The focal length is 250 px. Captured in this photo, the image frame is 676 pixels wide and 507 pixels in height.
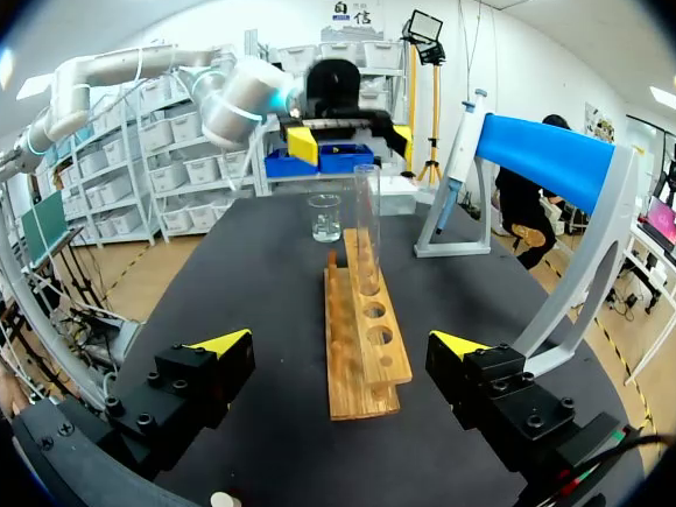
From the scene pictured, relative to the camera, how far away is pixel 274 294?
373 mm

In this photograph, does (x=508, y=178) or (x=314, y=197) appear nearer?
(x=314, y=197)

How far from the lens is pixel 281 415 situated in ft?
0.683

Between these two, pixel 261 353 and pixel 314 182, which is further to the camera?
pixel 314 182

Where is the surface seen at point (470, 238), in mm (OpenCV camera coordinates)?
(294, -33, 491)

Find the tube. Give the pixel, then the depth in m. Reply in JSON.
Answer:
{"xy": [368, 225], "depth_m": 0.203}

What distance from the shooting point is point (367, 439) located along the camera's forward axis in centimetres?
18.3

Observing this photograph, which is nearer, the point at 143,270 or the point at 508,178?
the point at 508,178

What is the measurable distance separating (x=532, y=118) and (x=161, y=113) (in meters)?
4.248

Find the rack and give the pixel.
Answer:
[359,340]

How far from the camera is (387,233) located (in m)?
0.524

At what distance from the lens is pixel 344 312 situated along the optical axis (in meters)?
0.317

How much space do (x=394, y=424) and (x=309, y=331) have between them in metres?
0.162

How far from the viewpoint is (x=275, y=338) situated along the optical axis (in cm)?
29.9

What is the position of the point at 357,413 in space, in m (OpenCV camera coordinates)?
(0.018, 0.152, 0.198)

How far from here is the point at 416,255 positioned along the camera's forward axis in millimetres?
445

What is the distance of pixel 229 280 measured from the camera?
0.406 m

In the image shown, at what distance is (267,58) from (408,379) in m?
2.506

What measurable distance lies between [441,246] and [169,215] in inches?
94.23

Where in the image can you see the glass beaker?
[323, 217]
